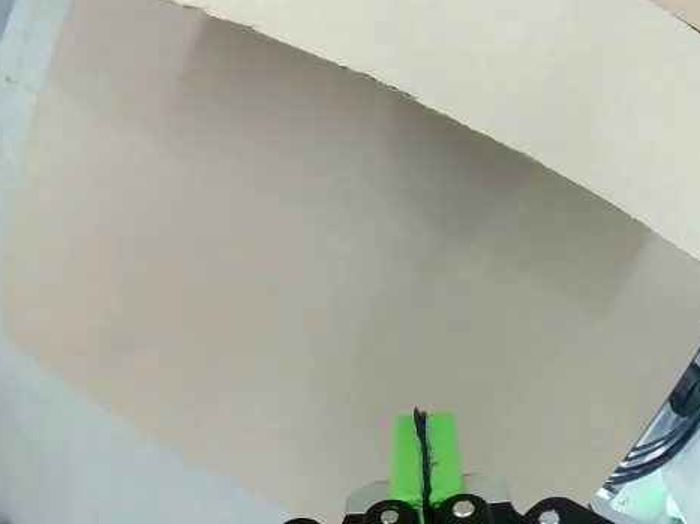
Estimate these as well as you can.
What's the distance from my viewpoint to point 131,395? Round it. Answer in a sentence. From where the picture was taken, point 131,395 is about 47cm away.
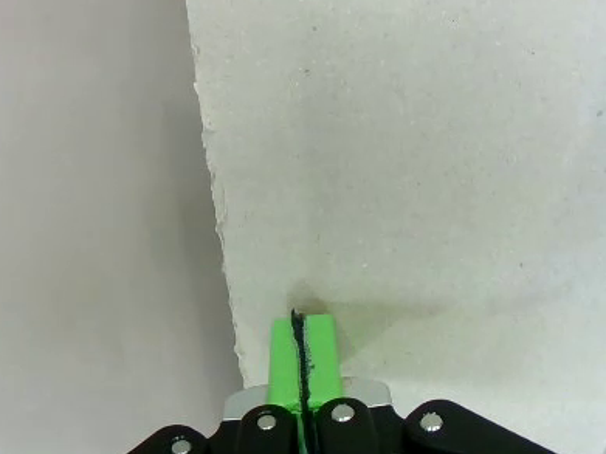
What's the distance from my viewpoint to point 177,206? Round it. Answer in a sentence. From where the picture was taken, point 177,206 is about 23cm away.
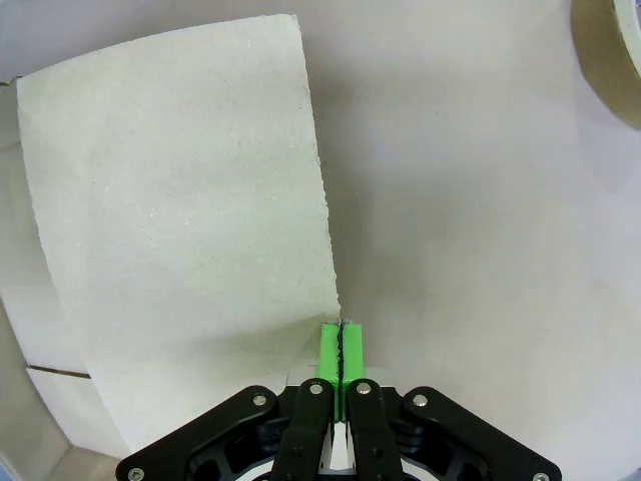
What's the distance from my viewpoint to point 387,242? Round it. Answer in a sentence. From where the picture was taken, point 387,242 is about 21cm away.
